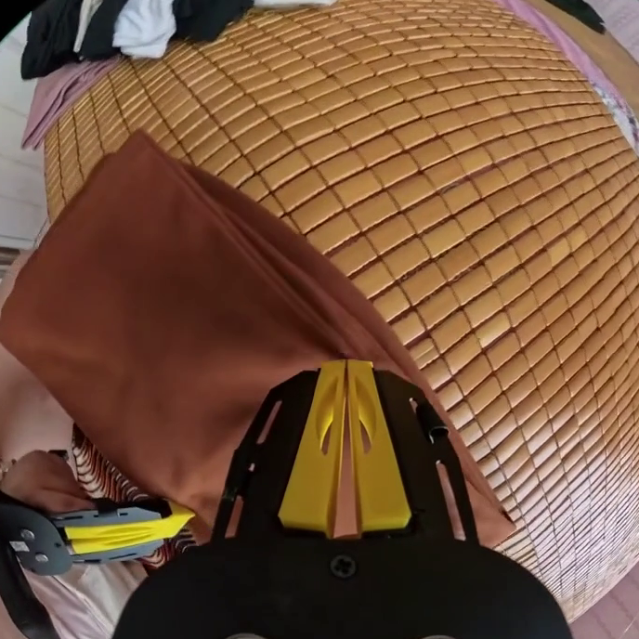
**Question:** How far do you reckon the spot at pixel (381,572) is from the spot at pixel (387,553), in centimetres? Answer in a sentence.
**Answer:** The spot at pixel (381,572) and the spot at pixel (387,553) are 0.5 cm apart.

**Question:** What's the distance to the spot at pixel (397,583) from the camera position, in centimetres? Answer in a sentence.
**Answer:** As far as I can tell, the spot at pixel (397,583) is 3.2 cm from the camera.

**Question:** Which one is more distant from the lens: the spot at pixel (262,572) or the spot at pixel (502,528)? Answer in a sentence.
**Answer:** Of the spot at pixel (262,572) and the spot at pixel (502,528), the more distant from the viewpoint is the spot at pixel (502,528).

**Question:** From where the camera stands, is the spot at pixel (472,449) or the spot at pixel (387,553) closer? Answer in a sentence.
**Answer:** Of the two, the spot at pixel (472,449) and the spot at pixel (387,553), the one nearest the camera is the spot at pixel (387,553).

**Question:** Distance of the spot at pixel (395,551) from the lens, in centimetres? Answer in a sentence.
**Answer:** The depth of the spot at pixel (395,551) is 3.8 cm.

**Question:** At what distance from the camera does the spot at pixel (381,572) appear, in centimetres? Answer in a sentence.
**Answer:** From where the picture was taken, the spot at pixel (381,572) is about 3.4 cm away.

